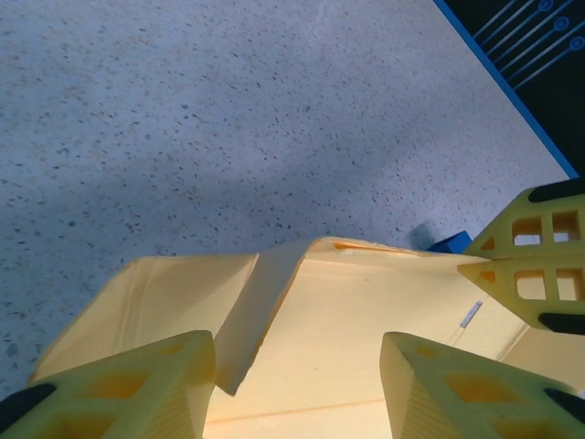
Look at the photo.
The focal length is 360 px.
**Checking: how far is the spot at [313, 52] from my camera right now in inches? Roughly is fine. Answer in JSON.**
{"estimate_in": 14}

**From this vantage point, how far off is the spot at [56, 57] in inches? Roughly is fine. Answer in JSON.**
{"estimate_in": 9}

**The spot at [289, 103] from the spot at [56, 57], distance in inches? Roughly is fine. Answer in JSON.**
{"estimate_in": 7}

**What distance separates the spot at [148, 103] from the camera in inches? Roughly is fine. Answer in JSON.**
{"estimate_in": 9}

